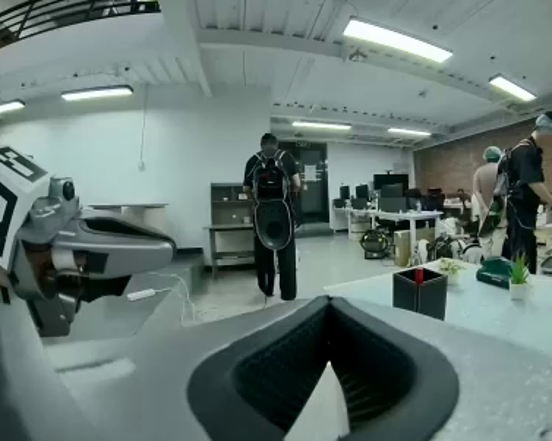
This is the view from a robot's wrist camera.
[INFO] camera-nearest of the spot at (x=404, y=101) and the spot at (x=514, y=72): The spot at (x=514, y=72)
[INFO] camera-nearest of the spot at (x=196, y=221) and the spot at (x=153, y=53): The spot at (x=153, y=53)
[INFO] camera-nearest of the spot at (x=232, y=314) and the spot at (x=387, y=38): The spot at (x=387, y=38)
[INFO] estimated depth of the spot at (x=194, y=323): 1.92 meters
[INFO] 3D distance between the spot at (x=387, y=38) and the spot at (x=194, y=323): 3.01 meters
